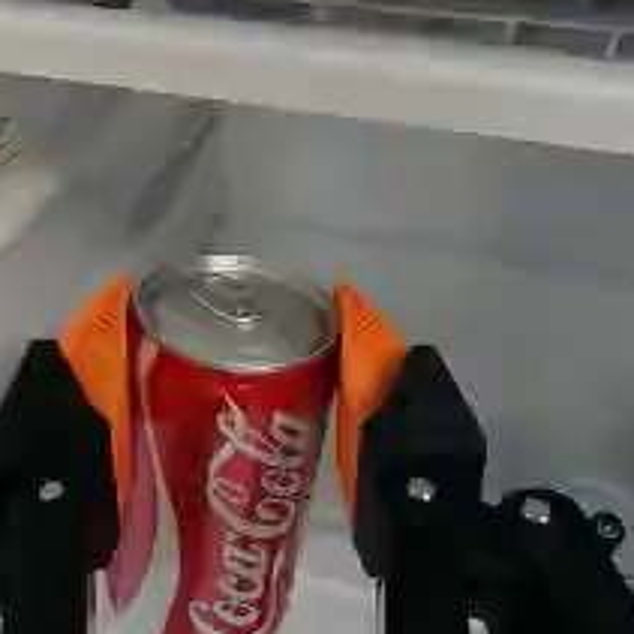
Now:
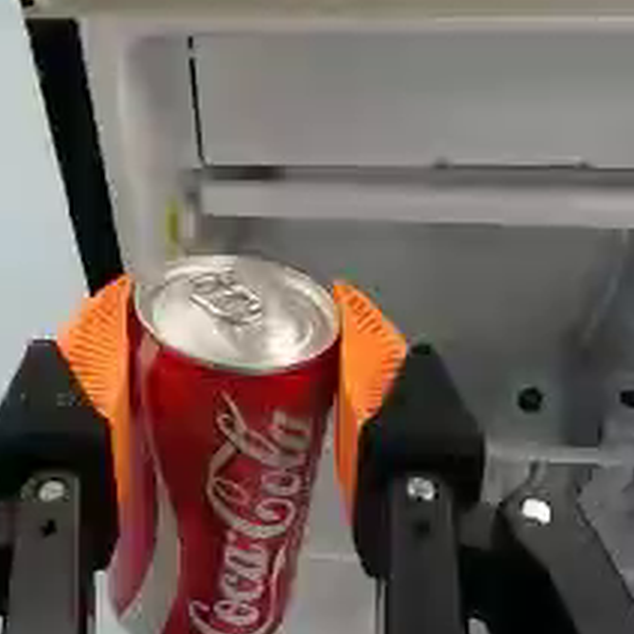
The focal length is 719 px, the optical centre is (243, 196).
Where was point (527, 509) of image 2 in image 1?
on the gripper
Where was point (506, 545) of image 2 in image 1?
on the gripper
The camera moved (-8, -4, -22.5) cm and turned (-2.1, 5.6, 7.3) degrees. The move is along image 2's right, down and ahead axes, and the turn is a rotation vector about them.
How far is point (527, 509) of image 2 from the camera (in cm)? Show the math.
Match in image 1: it moves with the camera, so can't triangulate
Estimated depth ~ 12.3 cm
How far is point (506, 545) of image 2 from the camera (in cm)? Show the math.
Match in image 1: it moves with the camera, so can't triangulate
Estimated depth ~ 12.2 cm
